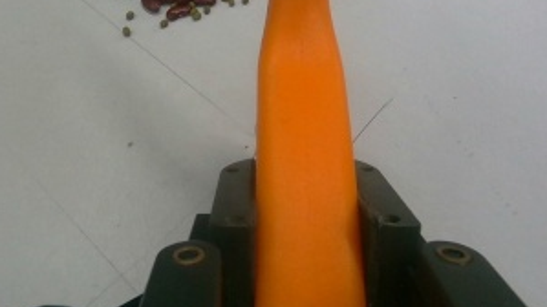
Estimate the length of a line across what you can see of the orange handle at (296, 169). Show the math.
True span ≈ 2.2 cm
Opposite edges: (257, 171), (354, 168)
Span in the image = √((354 − 257)² + (171 − 168)²) = 97 px
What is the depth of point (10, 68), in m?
0.224
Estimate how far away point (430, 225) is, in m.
0.188
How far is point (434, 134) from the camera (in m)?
0.212
